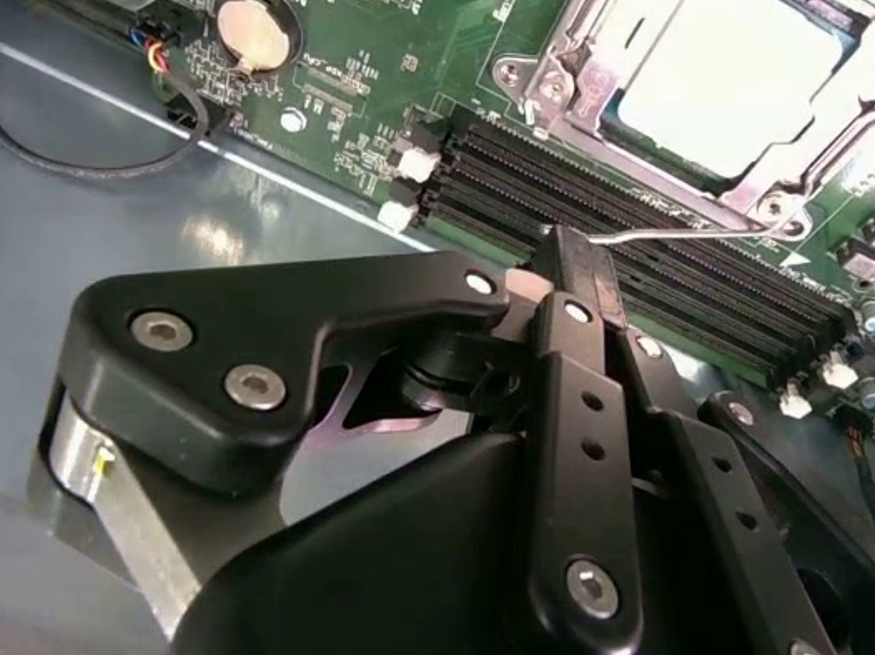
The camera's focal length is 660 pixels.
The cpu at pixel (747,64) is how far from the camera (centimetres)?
15.7cm.
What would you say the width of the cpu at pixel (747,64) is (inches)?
1.7in.
